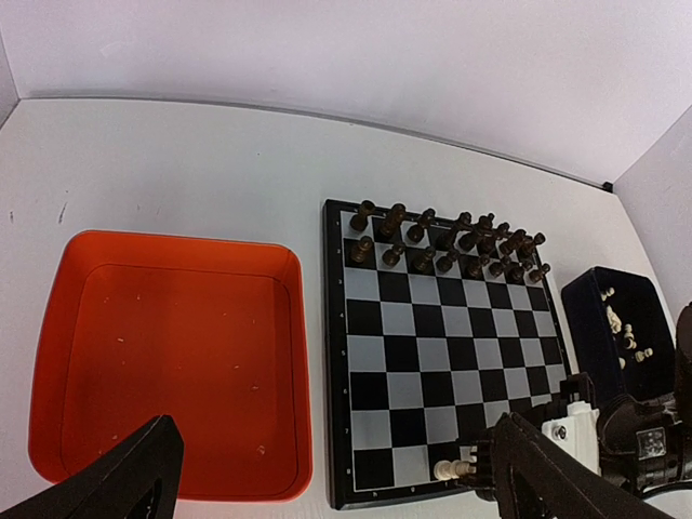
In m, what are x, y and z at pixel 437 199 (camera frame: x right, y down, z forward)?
(0.126, -0.067, 0.443)

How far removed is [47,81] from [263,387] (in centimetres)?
49.5

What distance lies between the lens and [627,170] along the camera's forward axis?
64.0cm

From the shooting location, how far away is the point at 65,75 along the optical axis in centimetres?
36.6

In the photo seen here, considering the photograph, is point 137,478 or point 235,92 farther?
point 235,92

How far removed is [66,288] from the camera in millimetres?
228

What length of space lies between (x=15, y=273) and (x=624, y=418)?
0.479 metres

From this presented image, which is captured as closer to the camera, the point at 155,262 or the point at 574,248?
the point at 155,262

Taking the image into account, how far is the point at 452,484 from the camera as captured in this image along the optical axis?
0.827 ft

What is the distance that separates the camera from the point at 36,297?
247mm

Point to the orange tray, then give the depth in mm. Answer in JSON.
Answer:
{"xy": [304, 358], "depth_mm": 239}

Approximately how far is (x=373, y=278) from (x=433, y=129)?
31.9cm

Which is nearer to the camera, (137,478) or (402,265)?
(137,478)

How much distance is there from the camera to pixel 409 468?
252mm

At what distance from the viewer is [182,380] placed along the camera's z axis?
0.839 ft

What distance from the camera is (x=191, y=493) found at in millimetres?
212

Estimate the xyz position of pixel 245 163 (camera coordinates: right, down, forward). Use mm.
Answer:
(-99, -98, 388)

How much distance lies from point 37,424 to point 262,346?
7.25 inches
